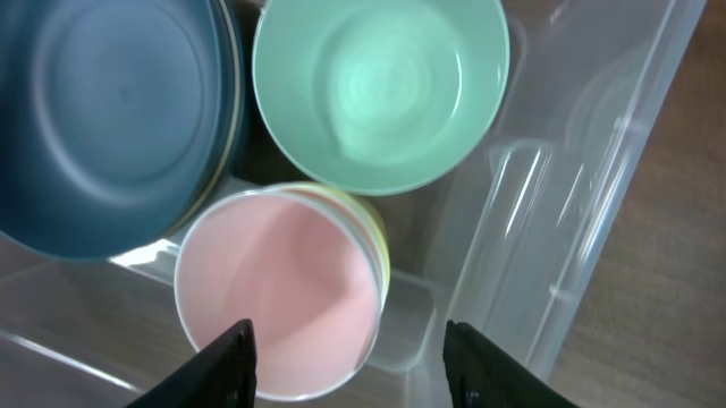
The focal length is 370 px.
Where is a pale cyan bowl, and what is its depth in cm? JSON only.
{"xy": [379, 71], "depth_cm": 21.8}
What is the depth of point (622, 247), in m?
0.23
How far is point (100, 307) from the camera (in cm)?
29.9
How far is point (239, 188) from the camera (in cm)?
26.3
